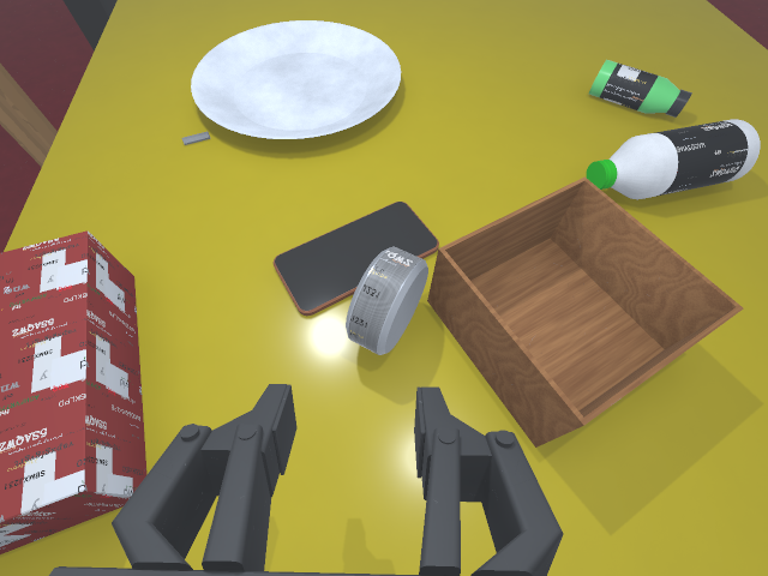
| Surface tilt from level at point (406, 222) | 0° |
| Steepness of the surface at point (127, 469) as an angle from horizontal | 90° |
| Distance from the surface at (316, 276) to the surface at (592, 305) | 26 centimeters |
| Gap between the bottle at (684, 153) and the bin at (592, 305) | 7 centimeters |
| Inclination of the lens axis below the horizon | 59° |
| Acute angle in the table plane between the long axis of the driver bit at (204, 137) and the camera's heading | 65° |
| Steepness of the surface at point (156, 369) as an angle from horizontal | 0° |
